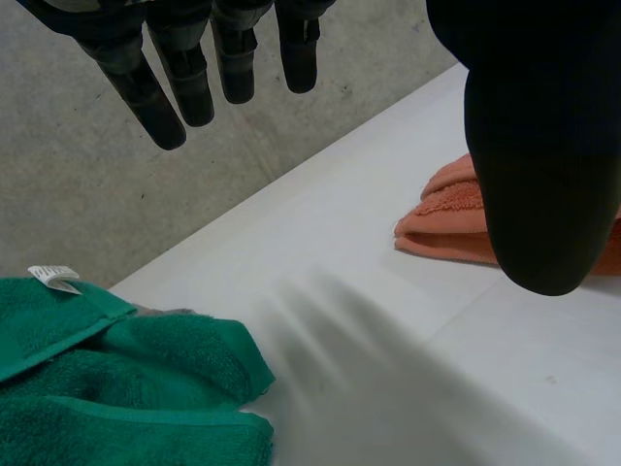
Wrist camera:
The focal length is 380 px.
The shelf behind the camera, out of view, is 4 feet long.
Query: Check: point (382, 348) nearer than 10 cm to camera? Write 1 for yes and 0 for no.
Result: 0
Query: distance camera the green towel at (108, 389)
Tell me briefly.
Result: Roughly 20.6 cm.
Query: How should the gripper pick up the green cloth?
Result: Pinch a loose edge gently and lift.
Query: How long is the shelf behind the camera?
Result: The shelf behind the camera is 4 feet long.
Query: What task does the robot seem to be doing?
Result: It seems to be handling or folding towels on a white table.
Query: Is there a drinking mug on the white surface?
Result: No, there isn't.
